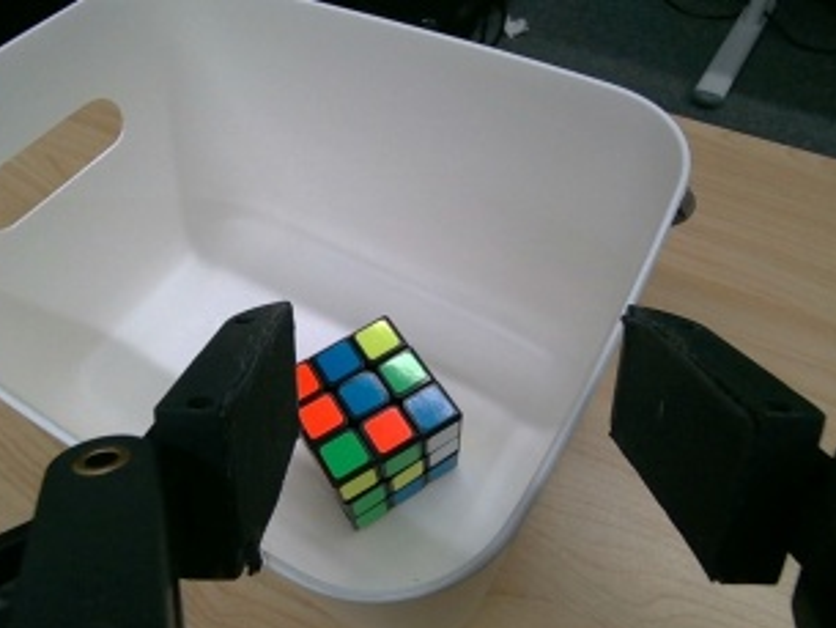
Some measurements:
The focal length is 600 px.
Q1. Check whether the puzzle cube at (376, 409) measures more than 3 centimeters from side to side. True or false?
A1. true

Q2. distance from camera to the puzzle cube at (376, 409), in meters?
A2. 0.234 meters.

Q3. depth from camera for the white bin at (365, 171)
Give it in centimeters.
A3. Around 30.3 centimeters.

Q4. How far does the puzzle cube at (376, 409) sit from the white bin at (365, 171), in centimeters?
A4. About 13.2 centimeters, straight-line.

